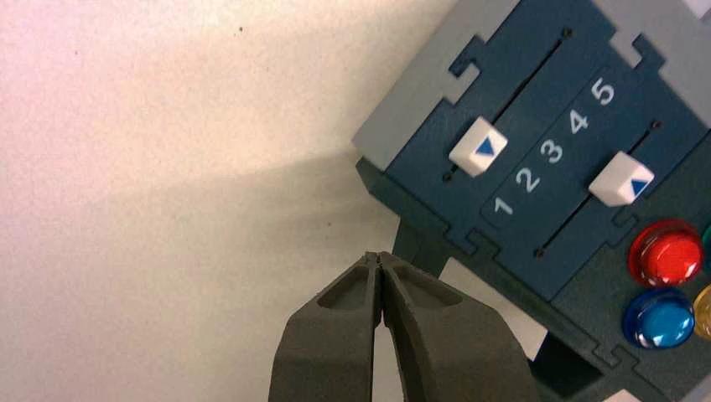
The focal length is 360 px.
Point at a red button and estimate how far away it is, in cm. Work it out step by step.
Pixel: (665, 259)
Endpoints: (665, 220), (665, 286)
Apparent size = 286 - 220 = 66 px
Actual size ≈ 2.9 cm
Distance = focal length · actual size / apparent size = 360 · 2.9 / 66 = 15.8 cm
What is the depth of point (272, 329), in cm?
25.8
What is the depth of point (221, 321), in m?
0.253
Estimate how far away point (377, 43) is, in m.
0.216
